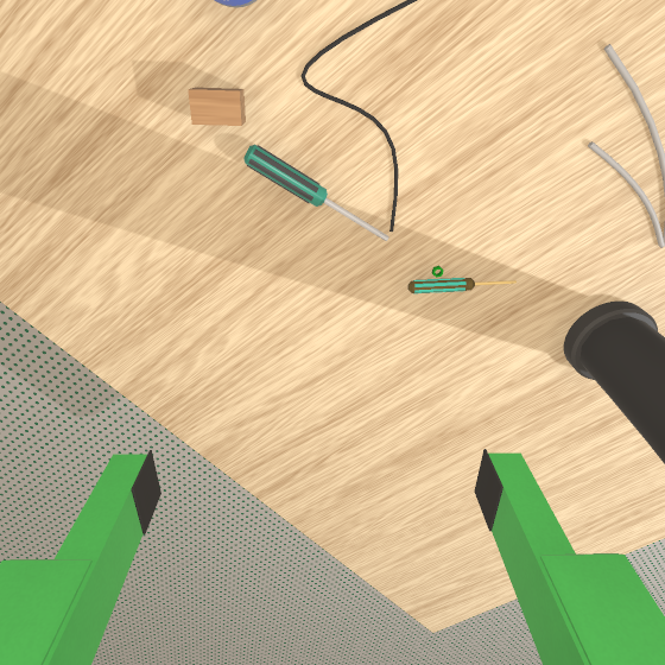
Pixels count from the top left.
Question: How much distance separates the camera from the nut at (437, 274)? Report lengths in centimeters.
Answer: 44.7 cm.

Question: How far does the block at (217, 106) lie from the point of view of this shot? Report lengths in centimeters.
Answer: 34.1 cm.

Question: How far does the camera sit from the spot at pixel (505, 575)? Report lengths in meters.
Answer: 0.725 m.

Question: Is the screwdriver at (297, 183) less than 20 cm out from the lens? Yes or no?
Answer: No.

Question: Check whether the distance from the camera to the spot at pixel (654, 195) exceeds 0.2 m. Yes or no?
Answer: Yes.

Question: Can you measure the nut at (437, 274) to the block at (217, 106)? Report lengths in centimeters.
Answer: 24.3 cm.

